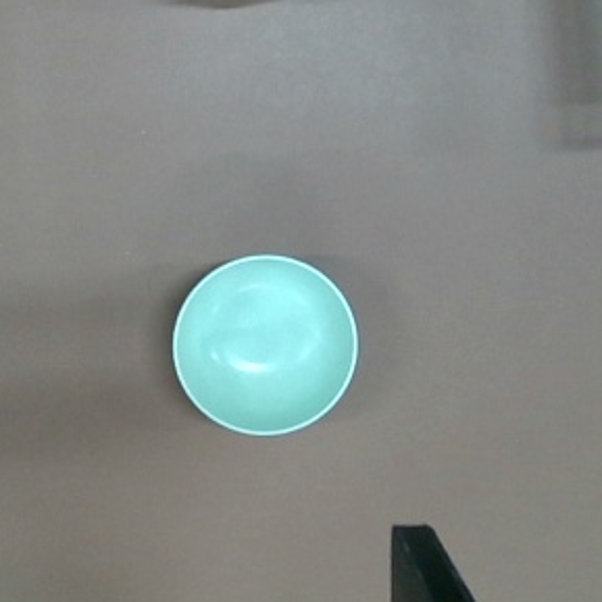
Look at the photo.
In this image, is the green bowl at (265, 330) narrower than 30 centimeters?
Yes
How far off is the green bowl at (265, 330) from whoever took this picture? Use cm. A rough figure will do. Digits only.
63
